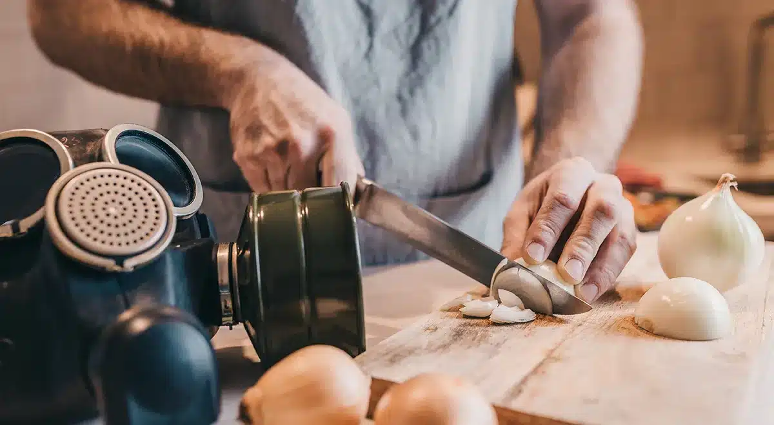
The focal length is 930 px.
- narrower than 43 millimetres, the whole white onion at [712, 240]?
- Nope.
- Grasp planning: width of the metal filter ring at [109, 216]?
- 66 millimetres.
- whats closer to the camera the mask lens at [158, 165] or the kitchen knife
- The mask lens.
- When you look at this photo, can you tell me which of the two, the metal filter ring at [109, 216] or the whole white onion at [712, 240], is positioned farther away from the camera that took it?
- The whole white onion.
